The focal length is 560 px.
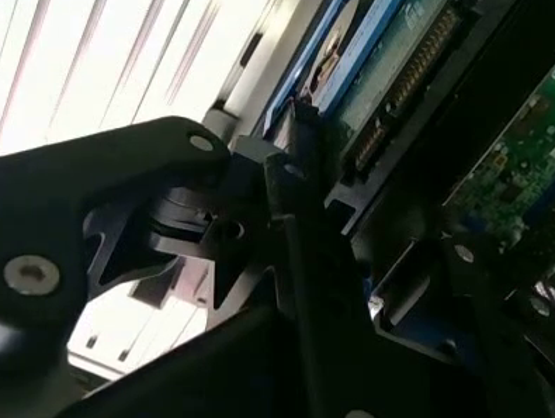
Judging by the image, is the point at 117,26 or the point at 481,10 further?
the point at 117,26

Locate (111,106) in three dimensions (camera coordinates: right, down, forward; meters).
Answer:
(-0.145, -0.090, 0.496)

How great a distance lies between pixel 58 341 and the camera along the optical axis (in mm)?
68

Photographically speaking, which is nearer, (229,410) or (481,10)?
(229,410)

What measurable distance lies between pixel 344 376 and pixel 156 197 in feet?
0.168

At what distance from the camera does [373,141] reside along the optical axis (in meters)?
0.125

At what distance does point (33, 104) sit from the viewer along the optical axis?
502 mm

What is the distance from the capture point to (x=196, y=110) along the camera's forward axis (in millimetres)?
491

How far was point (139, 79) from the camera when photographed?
48.0 centimetres

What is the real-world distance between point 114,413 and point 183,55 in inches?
17.07

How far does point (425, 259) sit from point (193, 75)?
38.6 cm

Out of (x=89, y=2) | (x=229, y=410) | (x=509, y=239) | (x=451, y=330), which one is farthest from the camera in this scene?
(x=509, y=239)

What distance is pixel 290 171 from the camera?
0.382 ft

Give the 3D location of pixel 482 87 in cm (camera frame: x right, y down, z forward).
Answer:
(4.3, -2.5, 11.4)

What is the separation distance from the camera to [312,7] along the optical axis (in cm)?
43.3

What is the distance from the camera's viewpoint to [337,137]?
14.2 cm

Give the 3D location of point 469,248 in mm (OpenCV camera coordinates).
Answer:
(44, 9, 124)

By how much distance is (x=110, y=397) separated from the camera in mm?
64

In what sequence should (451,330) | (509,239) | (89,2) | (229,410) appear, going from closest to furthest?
(229,410)
(451,330)
(89,2)
(509,239)

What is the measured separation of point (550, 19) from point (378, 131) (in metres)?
0.041

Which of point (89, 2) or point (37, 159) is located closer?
point (37, 159)

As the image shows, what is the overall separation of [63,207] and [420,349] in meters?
0.059

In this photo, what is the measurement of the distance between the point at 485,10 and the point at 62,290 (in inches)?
3.64
